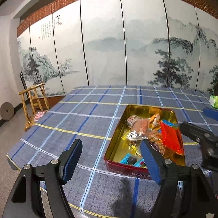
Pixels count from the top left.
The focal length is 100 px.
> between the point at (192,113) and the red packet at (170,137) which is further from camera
the point at (192,113)
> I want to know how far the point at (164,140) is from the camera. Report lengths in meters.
0.203 meters
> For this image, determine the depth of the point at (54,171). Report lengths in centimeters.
6.0 centimeters
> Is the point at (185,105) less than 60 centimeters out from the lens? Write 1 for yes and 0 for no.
1
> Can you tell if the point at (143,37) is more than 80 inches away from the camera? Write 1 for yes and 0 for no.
0
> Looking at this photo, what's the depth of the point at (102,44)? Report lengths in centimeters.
102.2 centimeters
